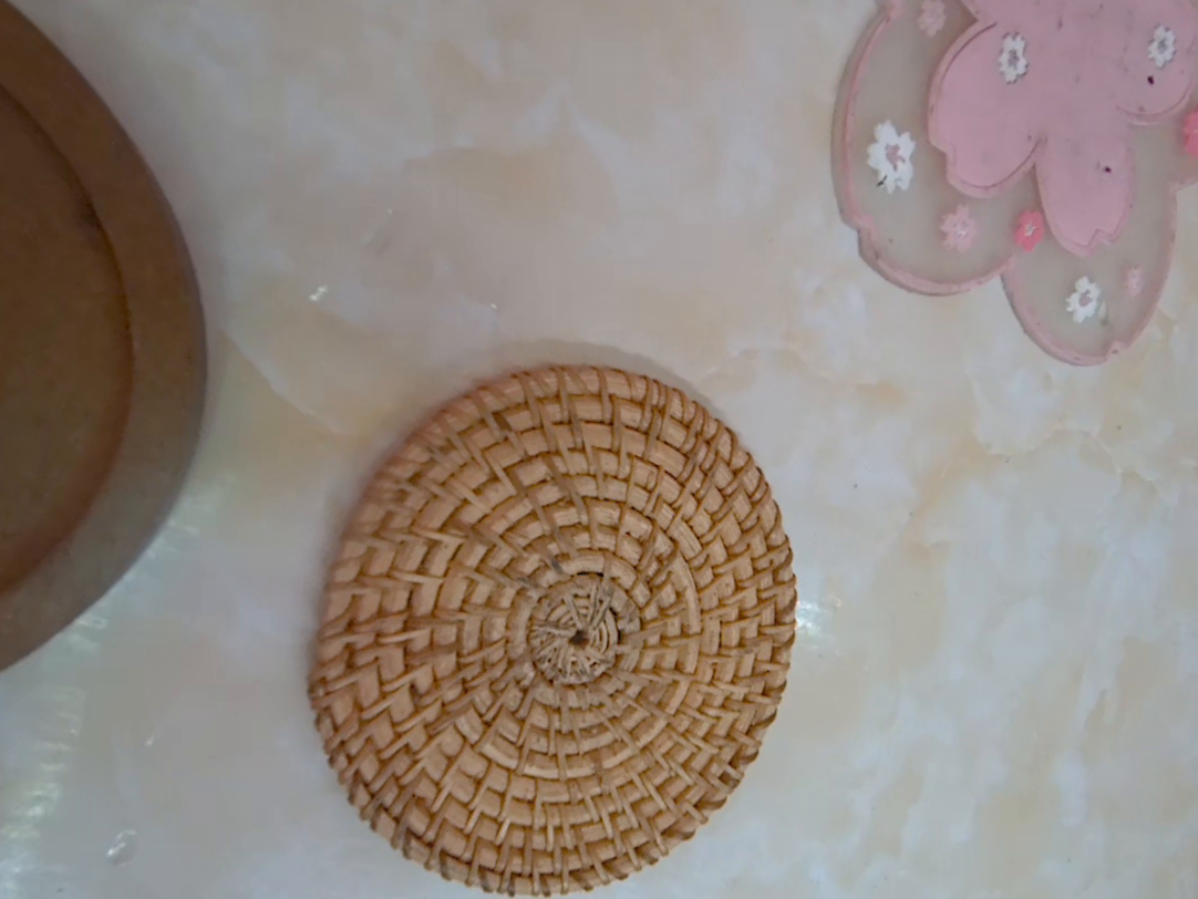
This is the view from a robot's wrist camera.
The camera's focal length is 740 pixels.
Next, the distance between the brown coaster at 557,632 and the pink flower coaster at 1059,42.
19.1 centimeters

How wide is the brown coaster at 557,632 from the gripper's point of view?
10.6 centimeters

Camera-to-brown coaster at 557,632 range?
15.7 centimeters

